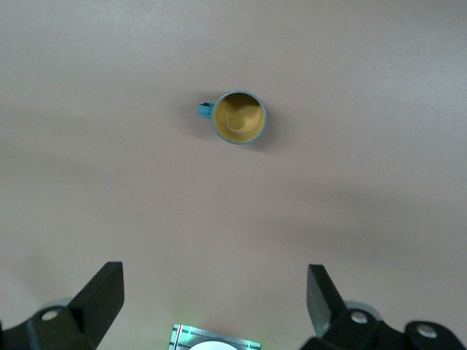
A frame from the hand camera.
Estimate how far the handle near (205, 108) sits to the left or right of the gripper tips.

left by 3.7 cm

Estimate how far the cup near (237, 115) sits to the left or right of the gripper tips.

right by 1.3 cm

would 19 cm of forward travel leave the gripper short of the handle near (205, 108)

yes

In the wrist-mounted camera's frame, is an up or a down shift needed to point at the handle near (205, 108)?

up

